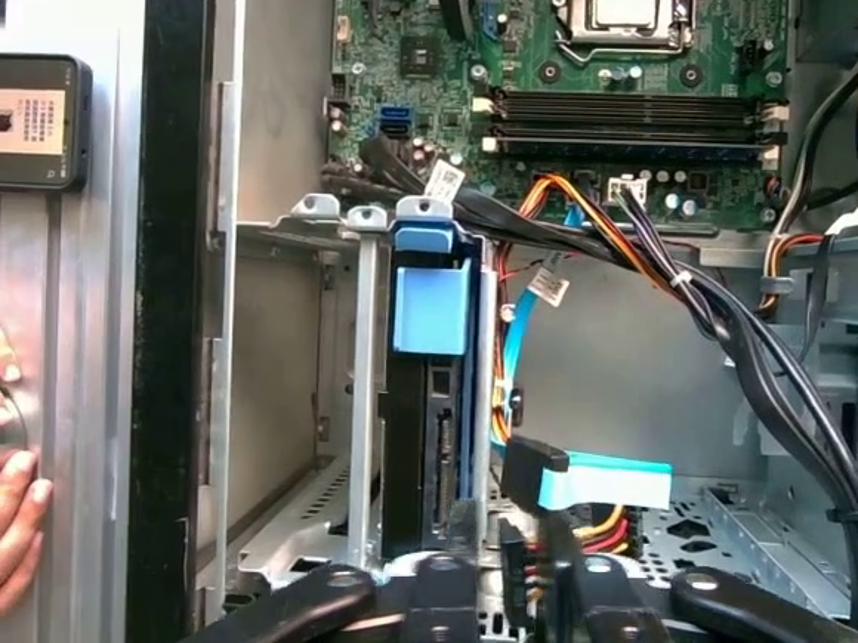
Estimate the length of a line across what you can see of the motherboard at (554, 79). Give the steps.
True size ≈ 24.0 cm
Endpoints: (334, 75), (785, 85)
Apparent size = √((785 − 334)² + (85 − 75)²) = 451 px
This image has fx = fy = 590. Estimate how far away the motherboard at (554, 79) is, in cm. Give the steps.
Depth = focal length × true size ÷ apparent size = 590 × 24.0 ÷ 451 = 31.4 cm
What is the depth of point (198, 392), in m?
0.17
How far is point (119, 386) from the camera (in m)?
0.35
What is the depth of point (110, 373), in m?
0.35
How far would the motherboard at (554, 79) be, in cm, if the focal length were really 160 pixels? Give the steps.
Depth = focal length × true size ÷ apparent size = 160 × 24.0 ÷ 451 = 8.5 cm
